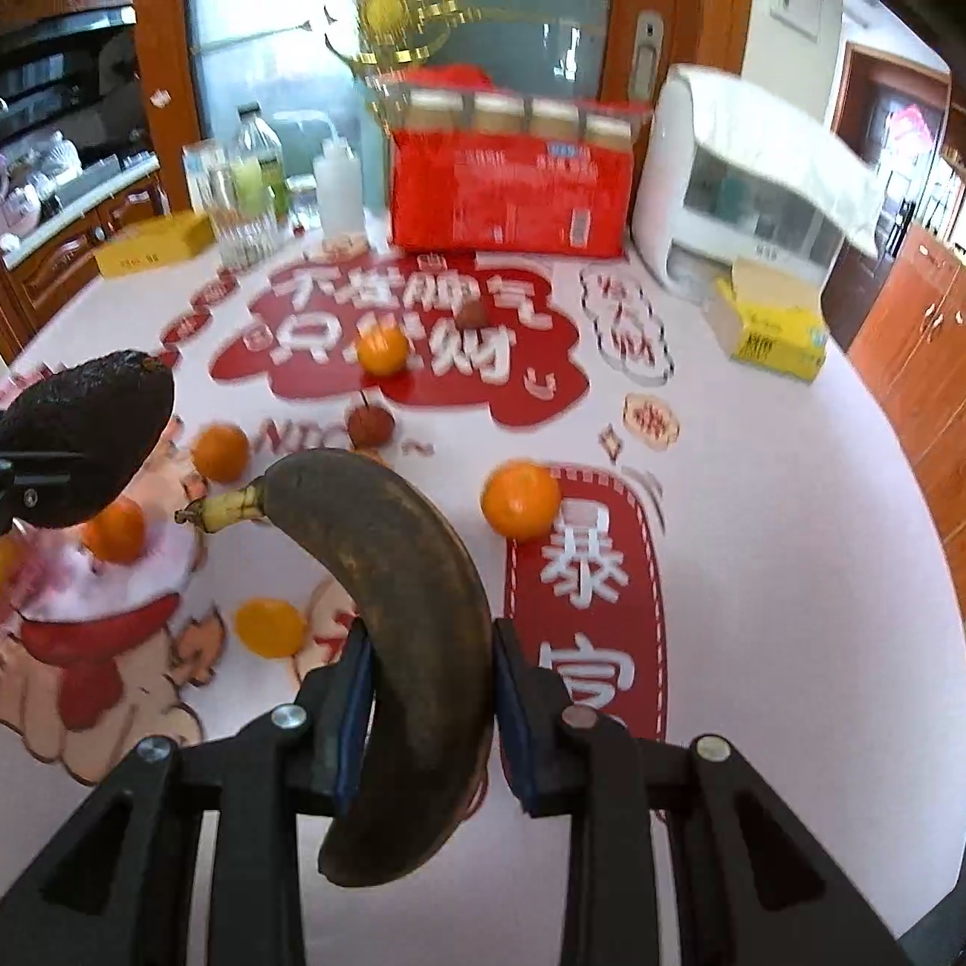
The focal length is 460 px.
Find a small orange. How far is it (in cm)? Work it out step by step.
Position in the image: (523, 498)
Edge pixels: (507, 538), (532, 463)
Span in pixels = √((532 − 507)² + (538 − 463)²) = 79 px
Real span ≈ 4.5 cm
Distance from the camera = focal length × real span ÷ span in pixels = 460 × 4.5 ÷ 79 = 26.2 cm
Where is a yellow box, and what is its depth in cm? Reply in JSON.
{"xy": [766, 320], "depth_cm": 35.2}
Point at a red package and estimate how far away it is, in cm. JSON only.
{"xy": [465, 189], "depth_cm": 40.5}
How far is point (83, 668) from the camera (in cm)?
20.9
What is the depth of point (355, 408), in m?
0.292
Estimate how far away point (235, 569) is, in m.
0.252
